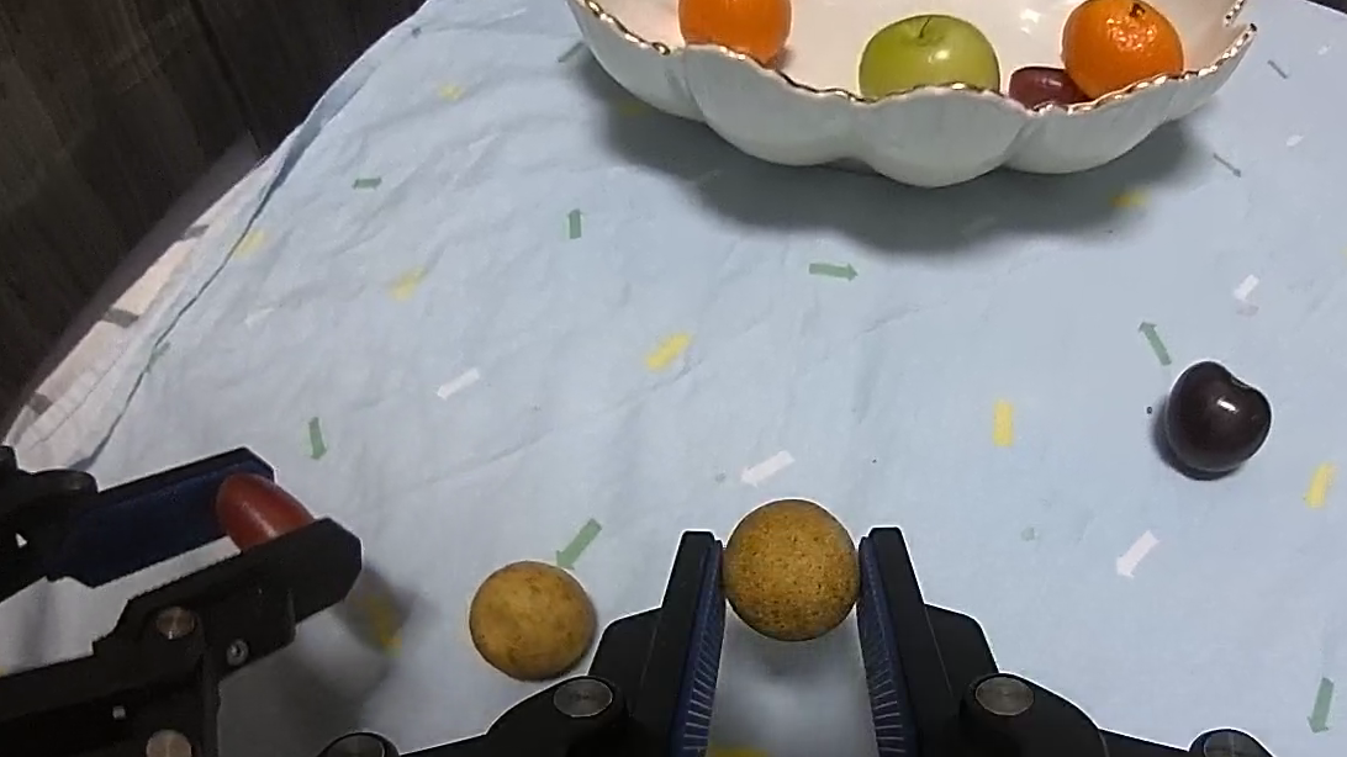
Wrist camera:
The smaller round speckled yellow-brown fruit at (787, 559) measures 2.0 centimetres across.
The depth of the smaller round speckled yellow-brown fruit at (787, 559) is 11.1 centimetres.
